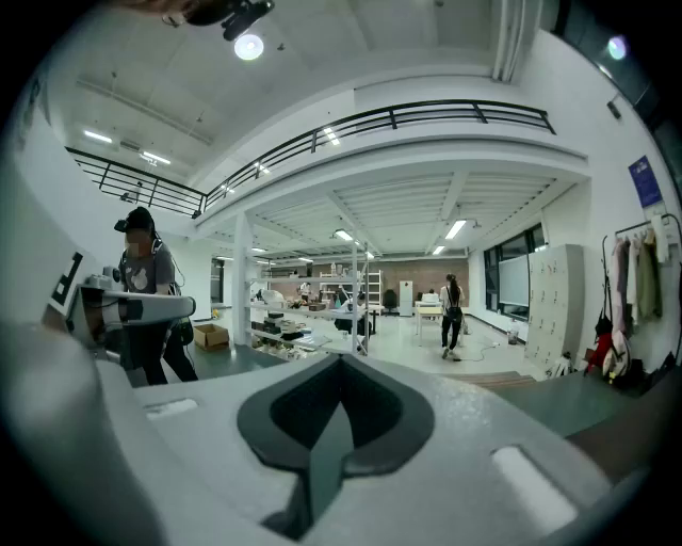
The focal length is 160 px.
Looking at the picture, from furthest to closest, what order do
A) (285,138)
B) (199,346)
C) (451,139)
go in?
1. (285,138)
2. (199,346)
3. (451,139)

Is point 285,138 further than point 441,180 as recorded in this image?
Yes

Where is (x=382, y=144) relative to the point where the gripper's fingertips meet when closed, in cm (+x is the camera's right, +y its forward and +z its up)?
(46.2, 143.6, 154.8)

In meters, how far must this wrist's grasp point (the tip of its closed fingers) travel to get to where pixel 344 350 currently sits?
1.877

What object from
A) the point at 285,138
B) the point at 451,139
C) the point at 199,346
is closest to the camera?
the point at 451,139

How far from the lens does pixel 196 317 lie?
4.288 m

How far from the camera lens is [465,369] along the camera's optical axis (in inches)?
78.33

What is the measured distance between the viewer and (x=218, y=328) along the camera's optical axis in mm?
2457

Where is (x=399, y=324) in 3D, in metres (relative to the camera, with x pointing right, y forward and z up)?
(1.939, 5.247, -1.728)

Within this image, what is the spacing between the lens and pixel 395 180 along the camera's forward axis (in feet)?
7.205

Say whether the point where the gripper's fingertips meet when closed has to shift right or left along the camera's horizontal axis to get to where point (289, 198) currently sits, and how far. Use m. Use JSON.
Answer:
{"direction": "left", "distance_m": 0.795}

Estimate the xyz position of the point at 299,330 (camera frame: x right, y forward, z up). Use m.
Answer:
(-0.673, 2.444, -0.883)

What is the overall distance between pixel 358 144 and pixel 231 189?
3123mm

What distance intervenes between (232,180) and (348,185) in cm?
322.7

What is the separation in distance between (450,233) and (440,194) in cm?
114.8

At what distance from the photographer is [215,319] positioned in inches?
191.14

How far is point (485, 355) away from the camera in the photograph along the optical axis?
7.470ft

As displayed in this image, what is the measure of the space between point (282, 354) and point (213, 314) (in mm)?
4859

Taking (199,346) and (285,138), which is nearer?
(199,346)

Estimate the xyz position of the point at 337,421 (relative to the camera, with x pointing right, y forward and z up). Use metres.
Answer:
(-0.039, 0.970, -1.111)

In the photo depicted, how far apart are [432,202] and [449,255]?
148.69 inches

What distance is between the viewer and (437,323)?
503.6 cm

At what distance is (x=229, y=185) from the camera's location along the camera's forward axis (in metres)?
3.144

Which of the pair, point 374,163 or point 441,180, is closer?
point 374,163

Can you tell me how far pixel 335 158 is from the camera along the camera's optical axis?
1.797 m

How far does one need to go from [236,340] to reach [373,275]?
17.273 feet

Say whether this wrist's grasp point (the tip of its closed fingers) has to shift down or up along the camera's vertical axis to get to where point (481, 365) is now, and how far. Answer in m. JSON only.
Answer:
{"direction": "down", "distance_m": 1.465}
